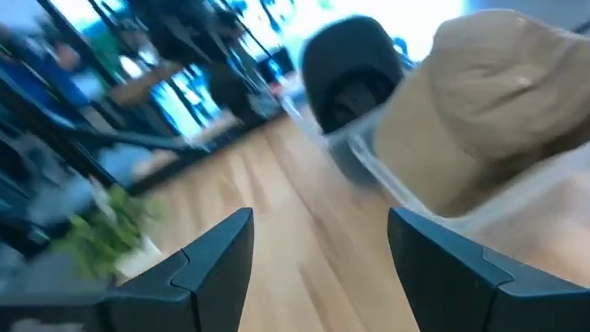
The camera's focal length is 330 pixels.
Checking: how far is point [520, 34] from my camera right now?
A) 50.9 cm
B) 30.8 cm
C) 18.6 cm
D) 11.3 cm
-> B
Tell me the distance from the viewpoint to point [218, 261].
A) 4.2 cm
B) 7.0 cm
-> B
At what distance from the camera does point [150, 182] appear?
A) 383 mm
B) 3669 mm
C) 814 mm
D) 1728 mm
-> C
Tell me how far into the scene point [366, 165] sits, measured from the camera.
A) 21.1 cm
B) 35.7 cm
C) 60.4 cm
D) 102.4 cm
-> B
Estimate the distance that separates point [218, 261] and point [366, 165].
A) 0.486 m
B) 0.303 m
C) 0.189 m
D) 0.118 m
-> B
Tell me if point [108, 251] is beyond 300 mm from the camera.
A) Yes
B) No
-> A
